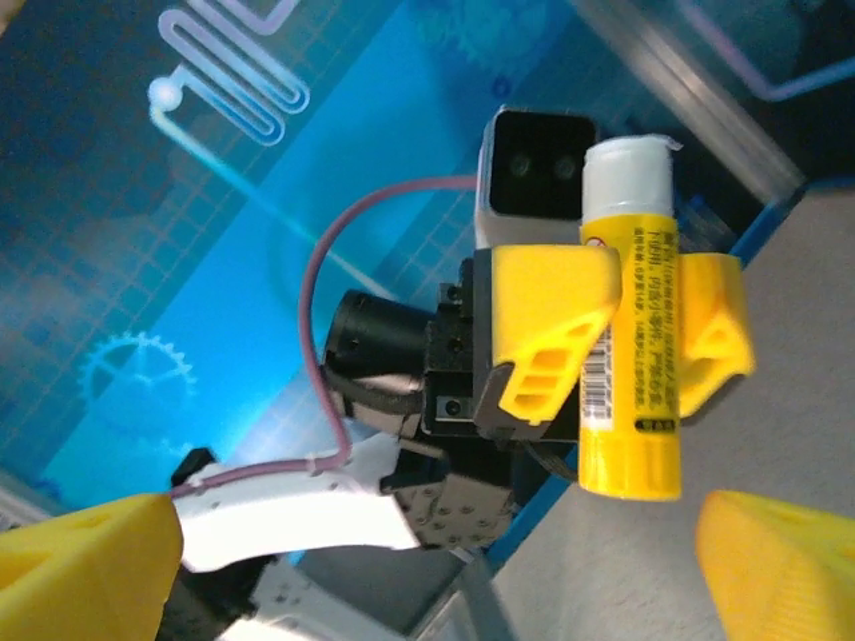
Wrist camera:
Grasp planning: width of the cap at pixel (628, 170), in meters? around 0.023 m
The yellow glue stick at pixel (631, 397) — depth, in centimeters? around 13.0 cm
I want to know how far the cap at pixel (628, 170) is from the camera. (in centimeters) around 13.9 cm
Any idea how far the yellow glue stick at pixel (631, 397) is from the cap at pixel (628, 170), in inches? around 2.4 in
